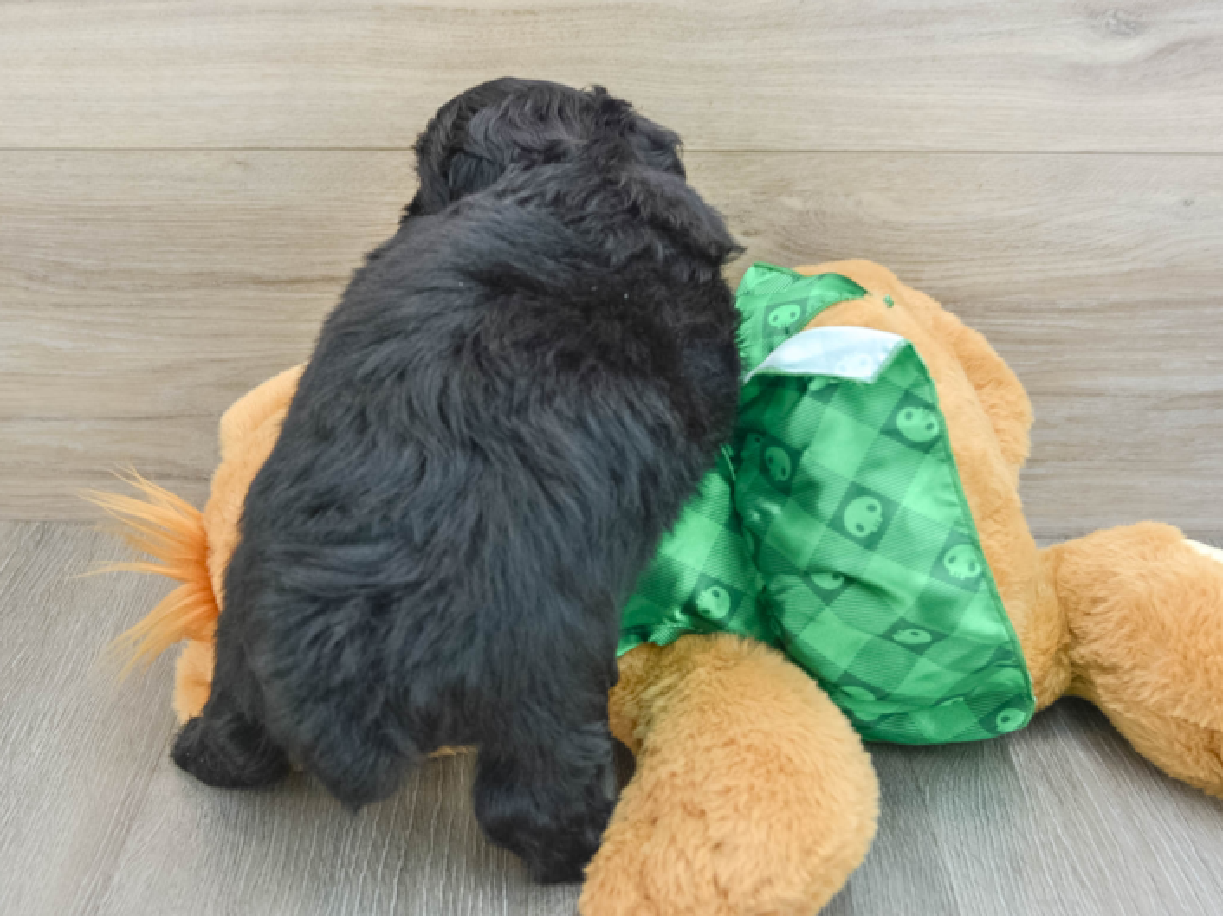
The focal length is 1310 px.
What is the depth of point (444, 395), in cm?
37.6
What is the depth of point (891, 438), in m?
0.427
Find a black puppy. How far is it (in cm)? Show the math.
Pixel: (478, 475)
Opposite edges: (361, 800), (617, 101)
Apparent size = √((617 − 361)² + (800 − 101)²) = 744 px
True size ≈ 22.0 cm
Depth = focal length × true size ÷ apparent size = 1310 × 22.0 ÷ 744 = 38.7 cm
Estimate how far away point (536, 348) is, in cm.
38.4
